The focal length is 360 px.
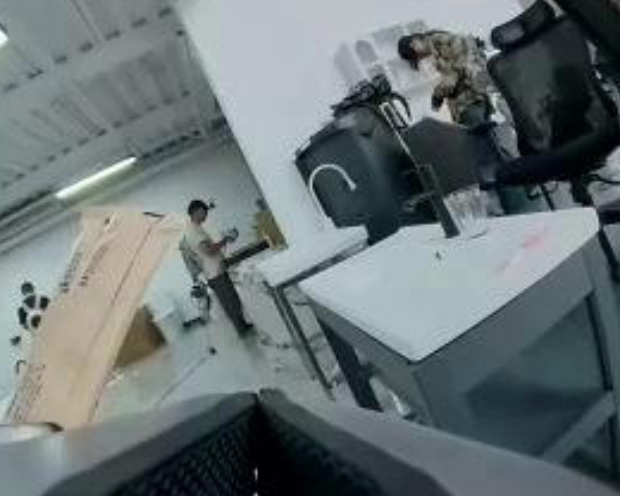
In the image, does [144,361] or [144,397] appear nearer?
[144,397]

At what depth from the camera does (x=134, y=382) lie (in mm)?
3790

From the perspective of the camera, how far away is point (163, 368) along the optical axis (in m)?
3.88

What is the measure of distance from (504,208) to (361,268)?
6.034ft

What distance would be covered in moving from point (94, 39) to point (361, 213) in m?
2.42

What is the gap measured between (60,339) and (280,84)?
3.27 metres

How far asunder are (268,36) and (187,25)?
46.05 inches

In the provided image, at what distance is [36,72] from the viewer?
2169 mm

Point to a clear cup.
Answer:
(461, 215)

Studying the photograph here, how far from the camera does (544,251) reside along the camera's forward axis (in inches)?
20.50

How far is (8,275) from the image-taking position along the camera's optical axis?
13.710ft

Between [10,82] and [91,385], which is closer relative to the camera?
[91,385]

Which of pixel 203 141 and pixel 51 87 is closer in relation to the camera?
pixel 51 87

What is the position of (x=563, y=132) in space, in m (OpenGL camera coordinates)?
(1.139, 0.485, -1.414)

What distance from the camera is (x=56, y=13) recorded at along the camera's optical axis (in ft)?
5.67

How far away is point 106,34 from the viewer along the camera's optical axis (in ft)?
7.38

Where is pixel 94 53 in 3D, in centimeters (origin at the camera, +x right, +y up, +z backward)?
(-169.1, 154.1, -230.6)

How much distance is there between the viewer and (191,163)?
4.87 metres
